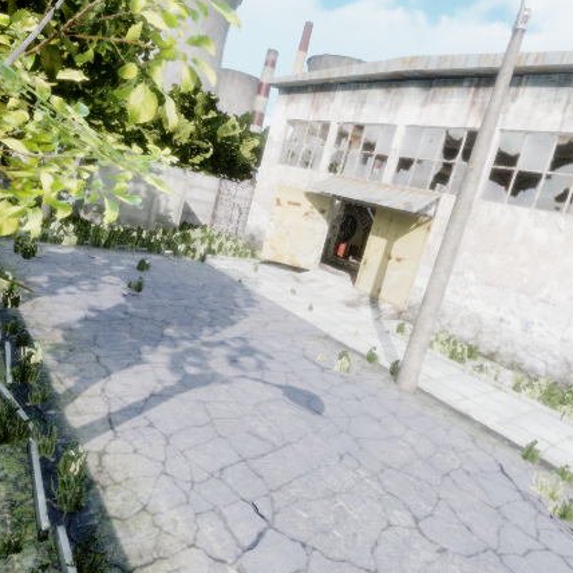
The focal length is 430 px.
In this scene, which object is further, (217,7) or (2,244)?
(2,244)

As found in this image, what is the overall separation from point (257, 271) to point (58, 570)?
54.9 ft

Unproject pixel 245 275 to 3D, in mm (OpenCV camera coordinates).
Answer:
(-1860, -568, 18917)

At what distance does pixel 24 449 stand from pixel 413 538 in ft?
17.0

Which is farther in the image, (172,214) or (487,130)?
(172,214)

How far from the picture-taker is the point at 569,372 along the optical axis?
1413cm

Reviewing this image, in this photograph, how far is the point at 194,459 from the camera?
6219mm

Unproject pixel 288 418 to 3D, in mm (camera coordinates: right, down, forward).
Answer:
(7, 2376, 8064)

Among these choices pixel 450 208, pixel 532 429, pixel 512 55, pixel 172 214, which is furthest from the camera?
pixel 172 214

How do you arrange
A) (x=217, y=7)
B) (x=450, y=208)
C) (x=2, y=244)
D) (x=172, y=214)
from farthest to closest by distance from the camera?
(x=172, y=214) > (x=450, y=208) > (x=2, y=244) > (x=217, y=7)

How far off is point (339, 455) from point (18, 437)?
4786 mm

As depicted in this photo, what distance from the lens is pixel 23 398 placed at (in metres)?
6.40

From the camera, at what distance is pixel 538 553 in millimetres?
6479

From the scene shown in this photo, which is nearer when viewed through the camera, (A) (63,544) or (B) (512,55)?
(A) (63,544)

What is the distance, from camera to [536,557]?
638 centimetres

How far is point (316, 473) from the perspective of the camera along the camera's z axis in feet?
22.1

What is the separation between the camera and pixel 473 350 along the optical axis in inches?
599

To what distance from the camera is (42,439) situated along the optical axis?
5332 millimetres

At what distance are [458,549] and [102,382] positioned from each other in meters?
5.91

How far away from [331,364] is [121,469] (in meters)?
6.51

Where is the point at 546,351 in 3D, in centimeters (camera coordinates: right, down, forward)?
(832, 201, 1457)

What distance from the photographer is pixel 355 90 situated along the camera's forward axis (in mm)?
20613

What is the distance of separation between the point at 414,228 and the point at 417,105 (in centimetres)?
532
